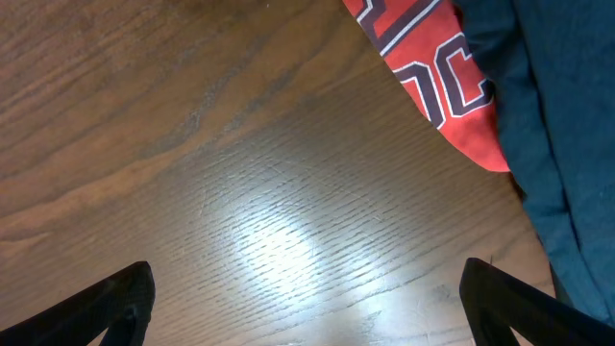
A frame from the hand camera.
left/right distance from the fingertips to the navy garment at (541, 41)
(A) left: 12 cm
(B) right: 12 cm
(B) right: 12 cm
quick check: the red T-shirt at (410, 27) left or right of the tool tip
(A) right
(B) left
(A) right
Am I supposed to move up or down in my camera frame to point at the red T-shirt at (410, 27)?
(A) down
(B) up
(B) up
Tell me how much farther the gripper must advance to line up with the navy garment at (541, 41).
(A) 47 cm
(B) 10 cm
(C) 16 cm
(D) 28 cm
(B) 10 cm
